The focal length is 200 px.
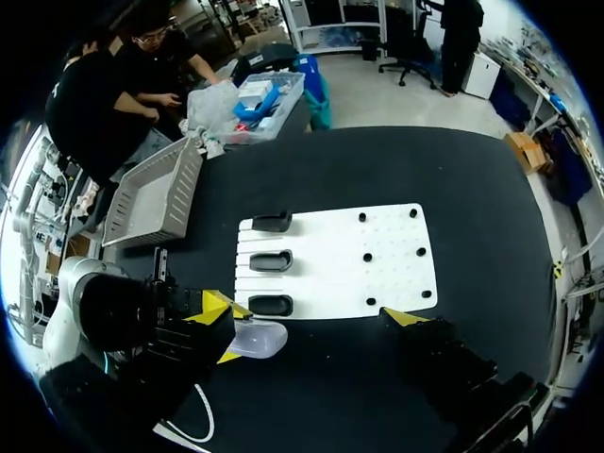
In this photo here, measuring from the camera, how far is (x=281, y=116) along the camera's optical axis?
565 millimetres

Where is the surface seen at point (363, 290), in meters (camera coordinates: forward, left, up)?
(0.254, -0.077, -0.072)

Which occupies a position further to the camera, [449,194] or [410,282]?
[449,194]

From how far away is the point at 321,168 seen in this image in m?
0.341

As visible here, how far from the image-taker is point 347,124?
1.380 m

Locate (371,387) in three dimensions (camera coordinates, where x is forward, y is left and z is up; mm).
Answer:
(212, -92, -213)

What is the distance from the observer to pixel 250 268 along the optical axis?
271 mm

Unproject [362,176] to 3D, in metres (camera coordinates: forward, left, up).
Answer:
(0.319, -0.097, 0.104)

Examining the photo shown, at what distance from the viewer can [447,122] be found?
1216mm

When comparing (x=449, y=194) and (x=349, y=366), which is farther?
(x=449, y=194)

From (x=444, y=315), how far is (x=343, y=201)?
23.9cm

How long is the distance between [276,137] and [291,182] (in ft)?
1.111

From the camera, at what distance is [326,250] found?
28.1 cm

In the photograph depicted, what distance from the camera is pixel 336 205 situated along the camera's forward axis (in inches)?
12.25

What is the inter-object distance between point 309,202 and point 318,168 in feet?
0.234

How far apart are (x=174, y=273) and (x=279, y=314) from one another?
0.849 feet

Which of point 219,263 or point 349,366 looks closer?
point 349,366

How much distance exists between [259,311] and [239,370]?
4.95 inches

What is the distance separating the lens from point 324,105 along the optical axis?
1.074 metres

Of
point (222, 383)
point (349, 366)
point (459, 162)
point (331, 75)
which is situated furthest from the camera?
point (331, 75)

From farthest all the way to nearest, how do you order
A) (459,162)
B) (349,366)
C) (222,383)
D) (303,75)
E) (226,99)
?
(226,99) → (303,75) → (459,162) → (222,383) → (349,366)

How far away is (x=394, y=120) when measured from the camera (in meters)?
1.314

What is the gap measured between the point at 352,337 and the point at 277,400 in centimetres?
15.7
